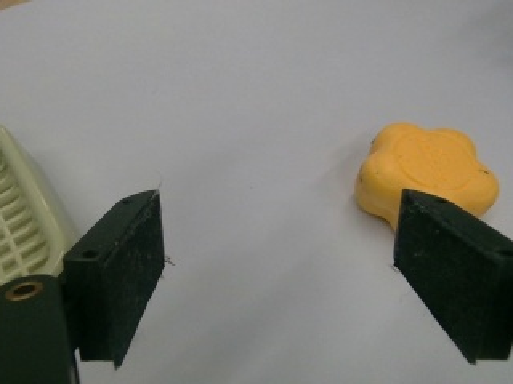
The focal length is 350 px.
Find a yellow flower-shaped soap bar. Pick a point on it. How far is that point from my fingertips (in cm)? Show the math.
Where the fingertips would meet: at (273, 215), depth ≈ 11.4 cm
Yellow flower-shaped soap bar: at (422, 159), depth ≈ 16.9 cm
Ahead = object depth − fingertip depth = 16.9 − 11.4 = 5.5 cm
Right of the fingertips ≈ 7.7 cm
Down from the fingertips ≈ -2.4 cm
Total distance = √(ahead² + right² + down²) = √(5.5² + 7.7² + (-2.4)²) = 9.8 cm
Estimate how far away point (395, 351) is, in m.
0.152
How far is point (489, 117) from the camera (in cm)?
23.6
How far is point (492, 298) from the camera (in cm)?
6.7
